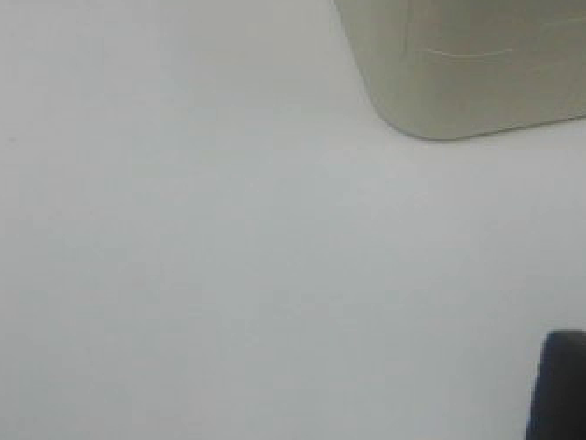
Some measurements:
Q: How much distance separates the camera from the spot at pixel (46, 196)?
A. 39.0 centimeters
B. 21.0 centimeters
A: A. 39.0 centimeters
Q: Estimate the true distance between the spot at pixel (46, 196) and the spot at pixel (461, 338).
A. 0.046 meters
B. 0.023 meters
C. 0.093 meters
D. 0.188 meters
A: D. 0.188 meters
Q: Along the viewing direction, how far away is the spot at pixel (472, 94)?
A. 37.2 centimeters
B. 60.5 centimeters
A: A. 37.2 centimeters
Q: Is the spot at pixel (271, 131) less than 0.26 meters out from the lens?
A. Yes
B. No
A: B. No
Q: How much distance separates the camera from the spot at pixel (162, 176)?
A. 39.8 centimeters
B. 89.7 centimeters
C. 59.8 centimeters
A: A. 39.8 centimeters
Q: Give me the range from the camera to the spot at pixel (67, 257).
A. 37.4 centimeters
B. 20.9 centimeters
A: A. 37.4 centimeters
